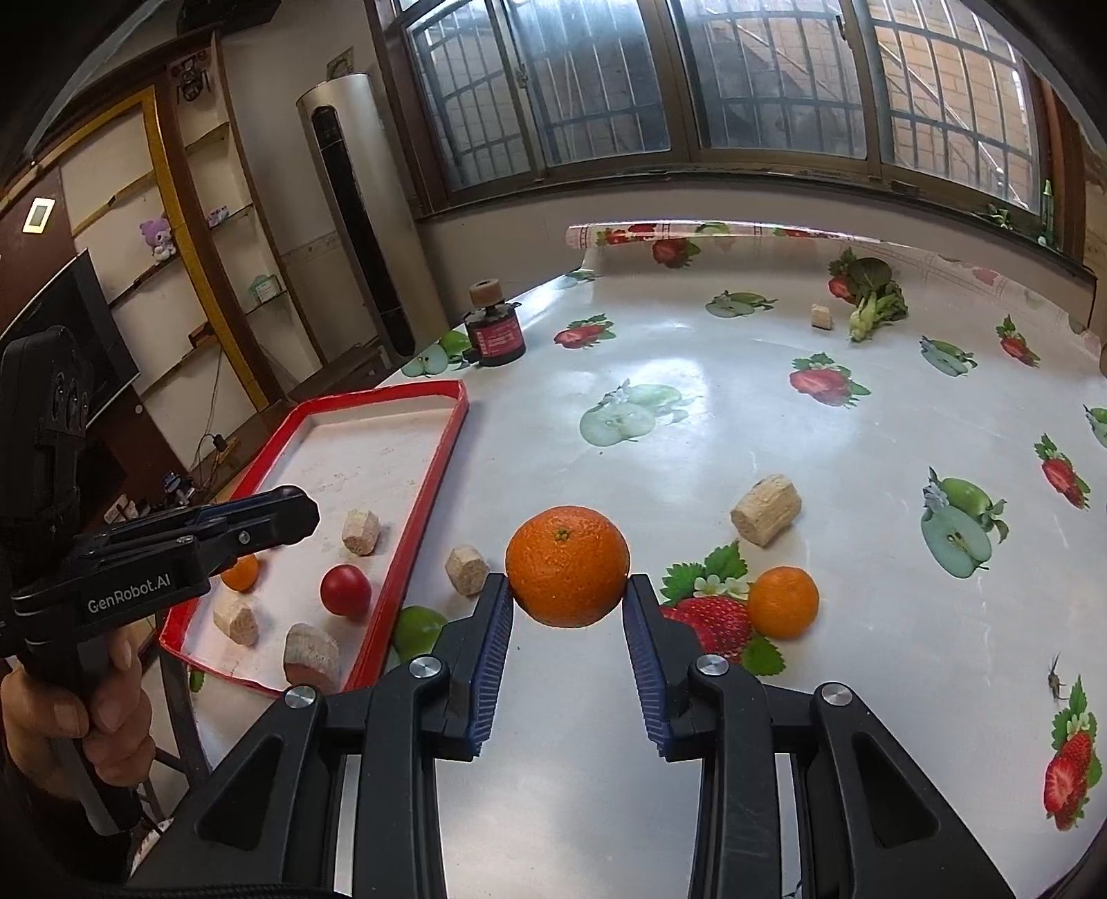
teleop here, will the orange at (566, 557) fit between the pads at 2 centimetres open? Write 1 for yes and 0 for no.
0
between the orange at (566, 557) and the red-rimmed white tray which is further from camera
the red-rimmed white tray
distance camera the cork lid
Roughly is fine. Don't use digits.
forty-one centimetres
